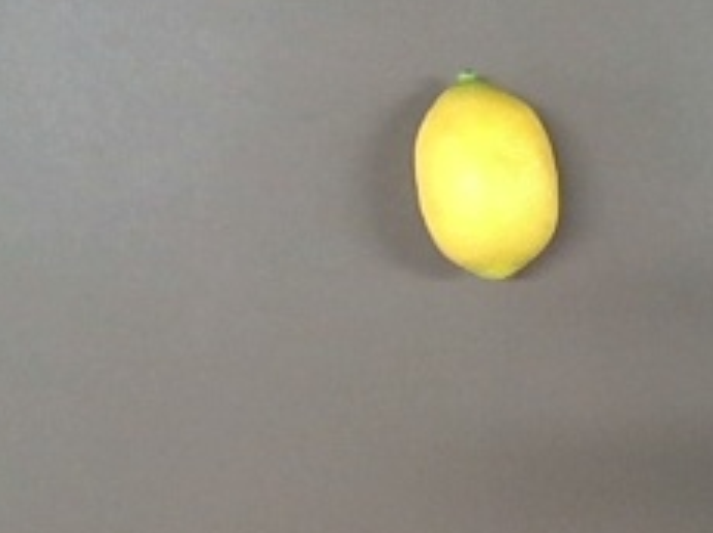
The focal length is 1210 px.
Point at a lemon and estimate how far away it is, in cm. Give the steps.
Location: (485, 165)
Opposite edges: (486, 82), (486, 277)
Apparent size = 277 − 82 = 195 px
Physical size ≈ 8.7 cm
Depth = focal length × physical size / apparent size = 1210 × 8.7 / 195 = 54.0 cm
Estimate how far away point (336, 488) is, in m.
0.593
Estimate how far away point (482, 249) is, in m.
0.527
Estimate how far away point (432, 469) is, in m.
0.592
